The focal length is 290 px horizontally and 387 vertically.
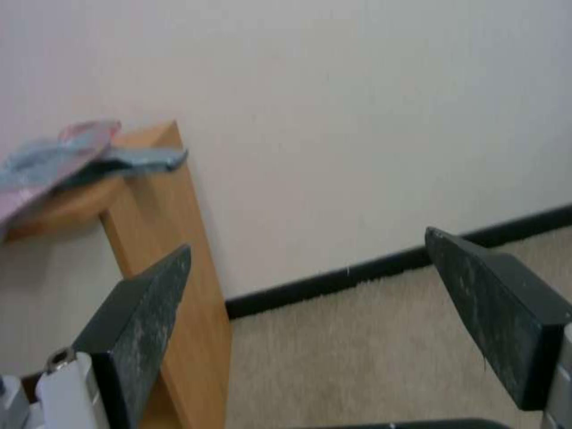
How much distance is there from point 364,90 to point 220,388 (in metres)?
0.604

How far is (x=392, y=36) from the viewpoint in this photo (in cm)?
65.0

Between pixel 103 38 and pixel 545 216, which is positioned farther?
pixel 545 216

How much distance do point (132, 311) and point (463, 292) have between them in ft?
0.356

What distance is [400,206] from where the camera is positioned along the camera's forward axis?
2.634 ft

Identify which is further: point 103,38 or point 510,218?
point 510,218

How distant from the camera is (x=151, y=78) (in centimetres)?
62.0

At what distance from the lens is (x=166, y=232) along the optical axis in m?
0.484

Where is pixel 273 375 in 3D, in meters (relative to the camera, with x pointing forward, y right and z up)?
(0.704, -0.031, -0.289)

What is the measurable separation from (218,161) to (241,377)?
39.9 centimetres

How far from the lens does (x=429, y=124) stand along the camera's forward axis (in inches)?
28.77

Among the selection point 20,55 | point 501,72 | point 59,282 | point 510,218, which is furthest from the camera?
point 510,218

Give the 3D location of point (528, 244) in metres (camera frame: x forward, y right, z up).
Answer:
(0.850, 0.714, -0.062)

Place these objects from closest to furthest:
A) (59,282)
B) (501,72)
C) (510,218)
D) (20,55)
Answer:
(59,282) → (20,55) → (501,72) → (510,218)

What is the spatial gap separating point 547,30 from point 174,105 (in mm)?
880

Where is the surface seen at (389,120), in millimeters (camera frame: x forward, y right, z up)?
(716, 255, 177)

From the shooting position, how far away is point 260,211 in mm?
759

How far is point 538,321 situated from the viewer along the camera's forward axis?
2.86 inches

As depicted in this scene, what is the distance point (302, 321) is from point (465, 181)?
1.762 ft

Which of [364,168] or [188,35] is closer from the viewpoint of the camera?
[188,35]

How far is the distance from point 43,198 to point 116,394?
379 mm

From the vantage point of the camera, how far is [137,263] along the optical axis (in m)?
0.375

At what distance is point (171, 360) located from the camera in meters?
0.426
